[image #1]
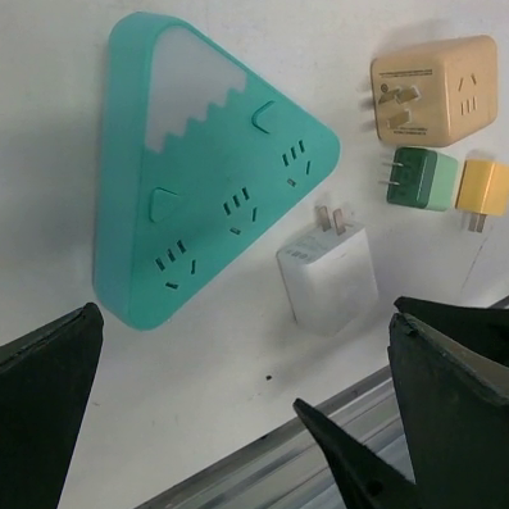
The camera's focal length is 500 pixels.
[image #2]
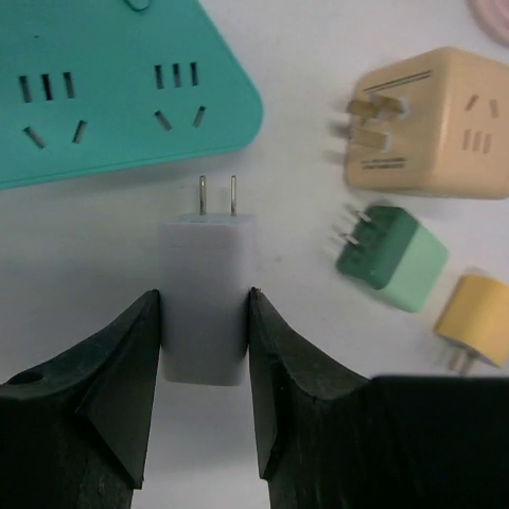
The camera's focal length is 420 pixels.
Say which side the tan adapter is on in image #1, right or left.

Right.

